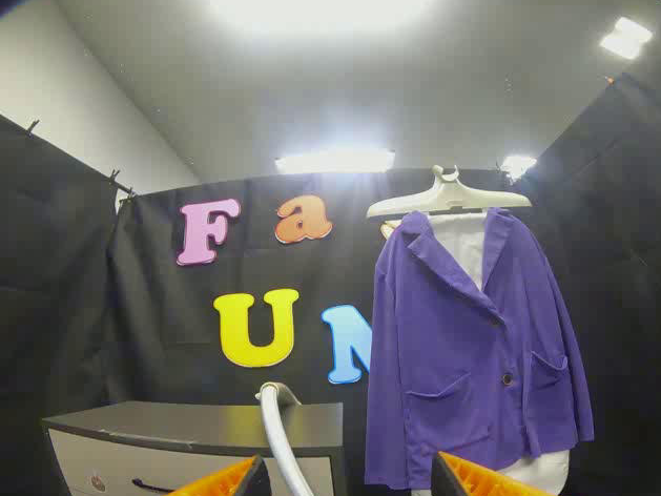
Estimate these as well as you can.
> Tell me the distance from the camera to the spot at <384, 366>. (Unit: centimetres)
57.7 cm
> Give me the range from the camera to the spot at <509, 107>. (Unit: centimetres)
241.8 cm
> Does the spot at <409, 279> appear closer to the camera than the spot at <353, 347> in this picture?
yes
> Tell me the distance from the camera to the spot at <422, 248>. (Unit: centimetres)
65.1 cm
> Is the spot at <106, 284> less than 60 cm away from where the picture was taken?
no
